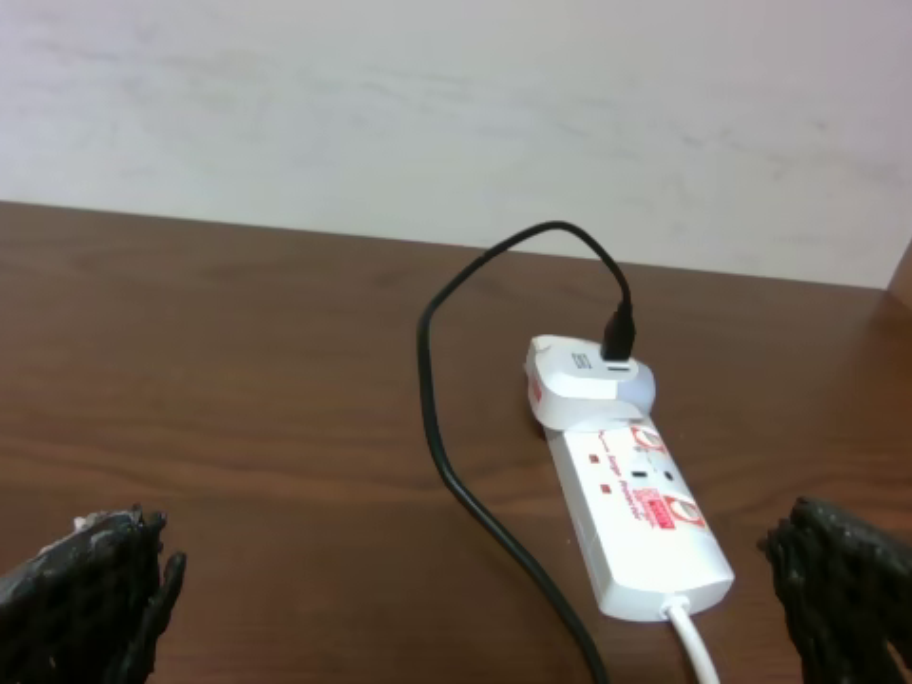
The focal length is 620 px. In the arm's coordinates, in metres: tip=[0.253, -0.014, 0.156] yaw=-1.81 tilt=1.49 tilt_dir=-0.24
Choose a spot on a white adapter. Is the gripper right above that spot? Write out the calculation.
White adapter: at (586, 377)
Where the gripper would land: below the image
Gap right in the image ≈ 0.080 m
Gap up in the image ≈ 0.219 m
Image right, in the arm's axes = (cos(yaw), sin(yaw)) = (cos(-1.81), sin(-1.81)) = (-0.237, -0.972)
Image up, in the arm's axes = (-sin(yaw), cos(yaw)) = (0.972, -0.237)
Move = gap right * image right + gap up * image up = 0.080 * (-0.237, -0.972) + 0.219 * (0.972, -0.237) = (0.194, -0.130) m
Goal = tip + move = (0.253, -0.014) + (0.194, -0.130) = (0.447, -0.144) m
Distance to move = sqrt(0.194^2 + (-0.130)^2) = 0.234 m
Lined up (within 0.02 m)? 0.234 >= 0.02, so no
